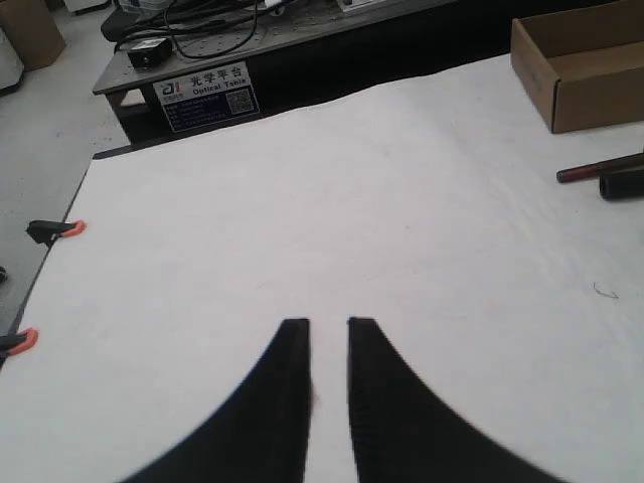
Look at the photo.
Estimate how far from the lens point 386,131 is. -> ~60.5 centimeters.
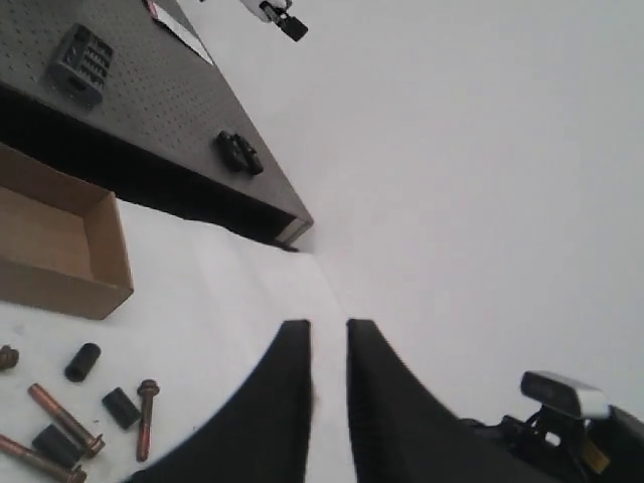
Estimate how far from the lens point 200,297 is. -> ~63.0 centimeters.
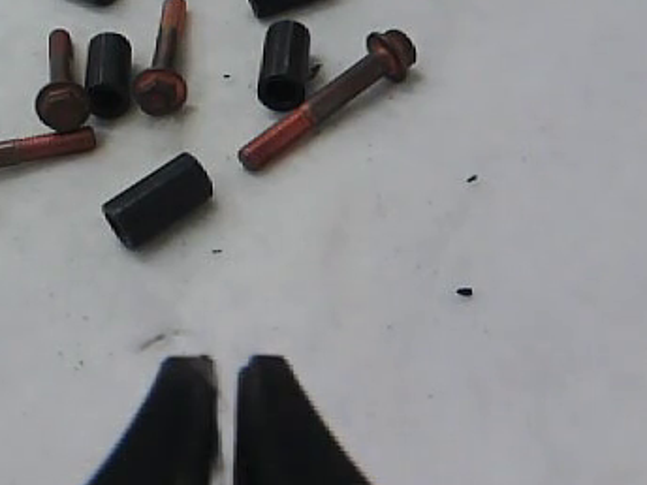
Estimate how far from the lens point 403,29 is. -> ~36.1 centimeters.
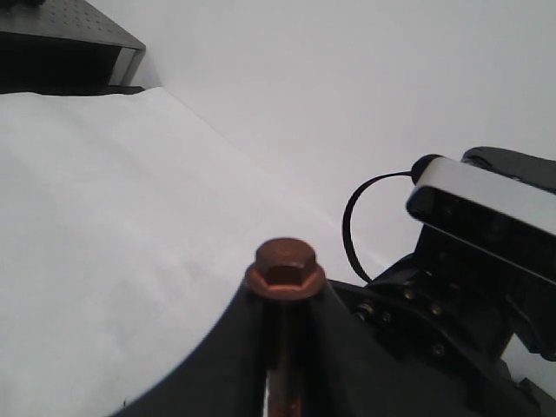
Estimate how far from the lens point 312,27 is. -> ~66.7 centimeters.
